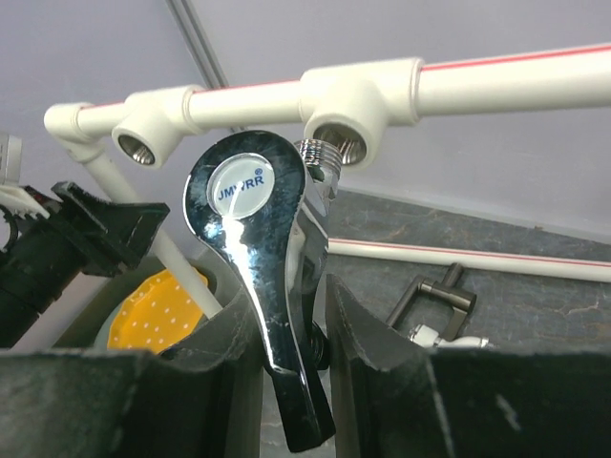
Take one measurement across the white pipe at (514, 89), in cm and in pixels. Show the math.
Actual size ≈ 2.4 cm
Opposite edges: (512, 55), (516, 111)
Size in pixels = √((516 − 512)² + (111 − 55)²) = 56 px
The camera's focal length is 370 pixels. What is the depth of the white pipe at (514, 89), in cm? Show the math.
Distance = focal length × actual size ÷ size in pixels = 370 × 2.4 ÷ 56 = 15.9 cm
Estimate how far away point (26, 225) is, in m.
0.313
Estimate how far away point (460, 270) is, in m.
0.524
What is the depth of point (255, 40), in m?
0.637
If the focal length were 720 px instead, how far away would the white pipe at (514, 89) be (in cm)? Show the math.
Distance = focal length × actual size ÷ size in pixels = 720 × 2.4 ÷ 56 = 30.9 cm
